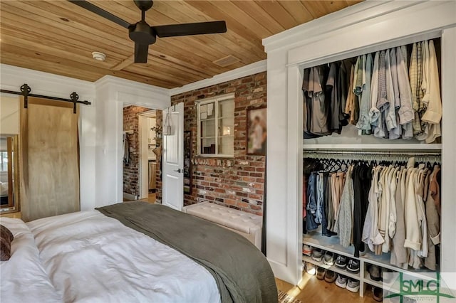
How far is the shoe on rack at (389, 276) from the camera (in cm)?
195.3
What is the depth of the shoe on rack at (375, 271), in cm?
200.4
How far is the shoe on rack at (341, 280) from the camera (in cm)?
216.0
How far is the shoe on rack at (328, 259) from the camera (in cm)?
227.7
